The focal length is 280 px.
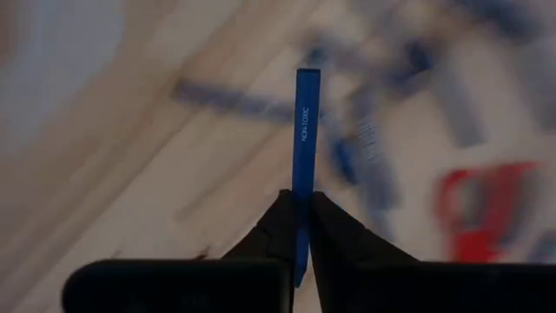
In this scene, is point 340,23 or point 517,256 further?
point 517,256

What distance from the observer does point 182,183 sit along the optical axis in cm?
16.9

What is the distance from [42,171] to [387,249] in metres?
0.179

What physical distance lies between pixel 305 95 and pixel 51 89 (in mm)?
142

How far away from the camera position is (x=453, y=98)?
19.9cm

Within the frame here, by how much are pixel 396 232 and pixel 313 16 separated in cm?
15.9

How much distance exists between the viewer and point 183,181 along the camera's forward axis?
16.9 cm

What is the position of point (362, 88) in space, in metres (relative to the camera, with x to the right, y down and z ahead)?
(0.054, -0.046, 0.184)

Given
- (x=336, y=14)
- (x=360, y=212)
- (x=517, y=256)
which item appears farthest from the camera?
(x=517, y=256)

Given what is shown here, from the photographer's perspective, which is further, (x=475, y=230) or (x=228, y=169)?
(x=475, y=230)

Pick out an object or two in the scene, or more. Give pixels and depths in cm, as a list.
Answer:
- blue pen [304, 140]: 9.1 cm

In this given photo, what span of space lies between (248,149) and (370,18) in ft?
0.375

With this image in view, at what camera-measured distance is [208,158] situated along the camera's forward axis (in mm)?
170

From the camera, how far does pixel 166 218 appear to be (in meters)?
0.170

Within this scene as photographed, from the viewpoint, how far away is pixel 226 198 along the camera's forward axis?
17.6cm

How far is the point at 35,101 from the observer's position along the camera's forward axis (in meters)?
0.146

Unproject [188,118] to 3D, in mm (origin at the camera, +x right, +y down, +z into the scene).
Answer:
(-54, -24, 164)

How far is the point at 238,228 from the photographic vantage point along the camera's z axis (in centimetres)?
18.0
